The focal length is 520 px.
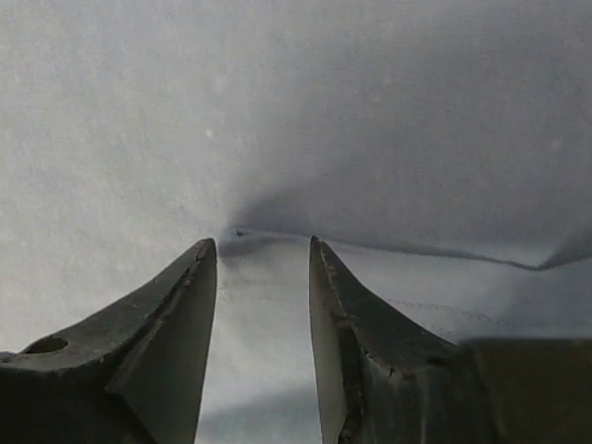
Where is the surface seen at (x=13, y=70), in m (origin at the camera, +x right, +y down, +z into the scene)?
(-0.084, -0.045, 0.147)

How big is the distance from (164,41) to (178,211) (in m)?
0.053

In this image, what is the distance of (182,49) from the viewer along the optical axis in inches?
5.51

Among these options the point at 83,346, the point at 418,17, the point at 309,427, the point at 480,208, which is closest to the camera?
the point at 83,346

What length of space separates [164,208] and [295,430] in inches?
4.00

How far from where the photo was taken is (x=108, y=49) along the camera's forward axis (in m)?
0.142

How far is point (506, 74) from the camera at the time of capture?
136mm

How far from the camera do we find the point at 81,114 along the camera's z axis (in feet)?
0.496

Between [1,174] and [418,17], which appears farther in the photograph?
[1,174]

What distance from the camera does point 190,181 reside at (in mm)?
158

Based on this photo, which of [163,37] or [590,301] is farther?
[590,301]

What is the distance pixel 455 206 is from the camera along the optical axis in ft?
0.507

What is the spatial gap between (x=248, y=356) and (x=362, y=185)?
7.8 cm

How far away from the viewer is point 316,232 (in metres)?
0.163

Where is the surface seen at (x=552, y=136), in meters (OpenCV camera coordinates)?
(0.071, -0.024, 0.143)

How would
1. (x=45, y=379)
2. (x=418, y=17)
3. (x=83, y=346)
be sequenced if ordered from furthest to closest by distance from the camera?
(x=418, y=17) > (x=83, y=346) > (x=45, y=379)

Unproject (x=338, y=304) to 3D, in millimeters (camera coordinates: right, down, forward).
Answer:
(8, 15, 97)

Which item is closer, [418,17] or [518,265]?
[418,17]

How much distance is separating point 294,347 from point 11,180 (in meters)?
0.110

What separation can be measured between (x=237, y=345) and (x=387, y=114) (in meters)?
0.097

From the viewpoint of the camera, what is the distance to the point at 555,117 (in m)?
0.140

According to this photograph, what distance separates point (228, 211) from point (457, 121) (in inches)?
2.87

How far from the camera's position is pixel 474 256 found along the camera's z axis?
0.162 metres
